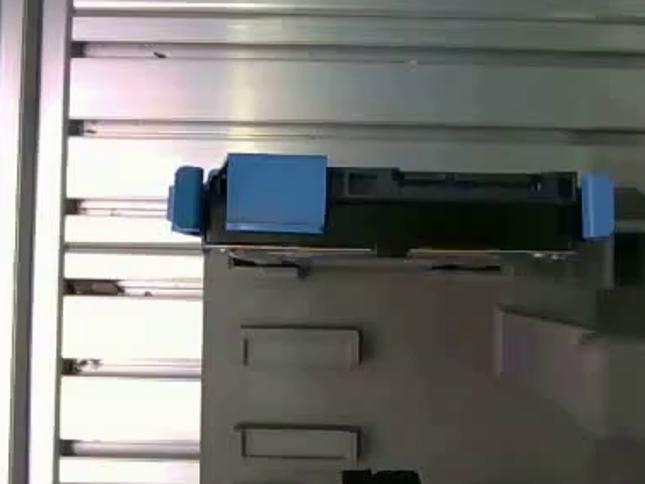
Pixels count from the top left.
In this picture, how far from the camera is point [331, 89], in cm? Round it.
I'd estimate 34 cm.

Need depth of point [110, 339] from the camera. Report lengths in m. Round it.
I'd say 0.34 m.

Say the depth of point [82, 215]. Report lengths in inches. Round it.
Estimated at 13 in.

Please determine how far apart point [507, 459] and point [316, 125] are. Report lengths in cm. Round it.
Close to 19 cm.

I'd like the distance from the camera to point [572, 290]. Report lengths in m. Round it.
Its depth is about 0.32 m.

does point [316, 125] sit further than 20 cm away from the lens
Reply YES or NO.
YES

